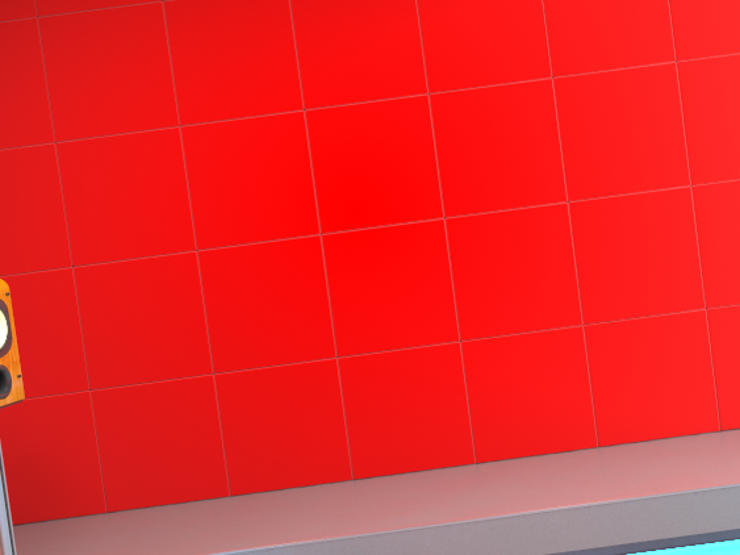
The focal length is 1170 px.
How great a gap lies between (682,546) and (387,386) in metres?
1.29

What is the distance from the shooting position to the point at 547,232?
4673mm

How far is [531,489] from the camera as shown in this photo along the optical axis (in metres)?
4.21

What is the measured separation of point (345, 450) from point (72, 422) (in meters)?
1.10

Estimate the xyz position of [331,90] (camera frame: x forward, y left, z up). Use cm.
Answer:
(463, 15, 75)

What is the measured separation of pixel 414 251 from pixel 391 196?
24cm

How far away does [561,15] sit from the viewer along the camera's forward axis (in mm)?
4623

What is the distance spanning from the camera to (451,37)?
15.2 ft

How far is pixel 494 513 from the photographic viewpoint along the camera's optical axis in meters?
3.96

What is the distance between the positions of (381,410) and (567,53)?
1613 mm

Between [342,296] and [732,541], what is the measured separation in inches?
67.7

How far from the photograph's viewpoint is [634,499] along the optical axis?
393 centimetres

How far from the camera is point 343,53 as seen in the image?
182 inches

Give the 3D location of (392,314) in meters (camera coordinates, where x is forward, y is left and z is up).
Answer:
(4.68, -0.09, -0.15)

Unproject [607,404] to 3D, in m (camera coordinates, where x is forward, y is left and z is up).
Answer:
(4.72, -0.96, -0.51)

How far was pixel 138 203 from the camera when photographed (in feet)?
15.2

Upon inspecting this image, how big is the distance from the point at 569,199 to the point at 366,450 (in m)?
1.30

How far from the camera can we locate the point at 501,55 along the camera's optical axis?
4629 mm
